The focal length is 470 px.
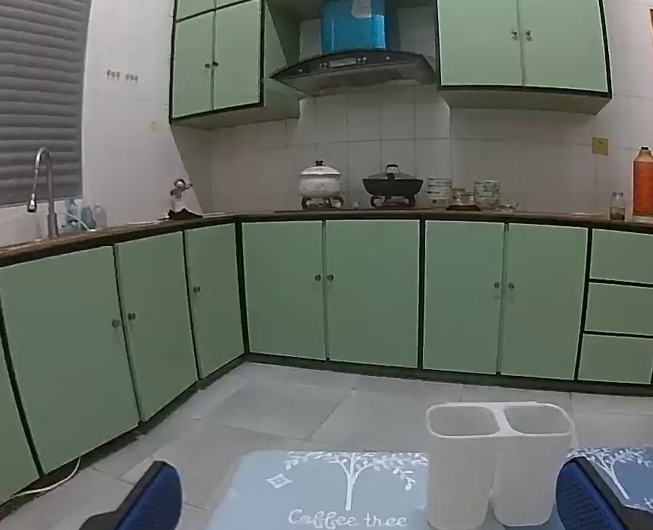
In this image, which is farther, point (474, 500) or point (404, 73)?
point (404, 73)

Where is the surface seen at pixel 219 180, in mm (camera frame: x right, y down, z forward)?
(-703, -566, 2989)

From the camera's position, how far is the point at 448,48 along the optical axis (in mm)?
1924

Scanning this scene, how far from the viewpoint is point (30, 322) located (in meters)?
1.235

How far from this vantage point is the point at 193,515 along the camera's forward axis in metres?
1.167

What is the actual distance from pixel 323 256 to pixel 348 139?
818 mm

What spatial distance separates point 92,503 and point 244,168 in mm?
2196

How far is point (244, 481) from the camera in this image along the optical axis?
0.531 metres

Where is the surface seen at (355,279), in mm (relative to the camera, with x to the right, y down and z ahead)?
(135, 68, 2159)

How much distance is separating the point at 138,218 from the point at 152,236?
0.731m

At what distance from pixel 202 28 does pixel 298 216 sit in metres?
1.310

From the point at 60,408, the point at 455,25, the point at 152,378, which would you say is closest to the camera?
the point at 60,408

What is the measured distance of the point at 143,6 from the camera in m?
2.234

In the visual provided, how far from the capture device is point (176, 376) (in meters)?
1.872

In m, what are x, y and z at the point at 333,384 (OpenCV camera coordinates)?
(0.031, 0.554, 2.117)

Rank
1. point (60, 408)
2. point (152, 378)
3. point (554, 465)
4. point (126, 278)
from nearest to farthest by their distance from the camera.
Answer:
point (554, 465), point (60, 408), point (126, 278), point (152, 378)

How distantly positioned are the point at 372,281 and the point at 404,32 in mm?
1466

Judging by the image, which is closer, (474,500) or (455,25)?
(474,500)

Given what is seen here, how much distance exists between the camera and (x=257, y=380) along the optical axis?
2184mm

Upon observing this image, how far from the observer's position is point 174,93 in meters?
2.524

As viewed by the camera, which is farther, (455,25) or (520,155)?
(520,155)

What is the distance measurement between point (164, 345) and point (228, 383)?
46.6 centimetres

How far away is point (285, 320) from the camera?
233.3 centimetres
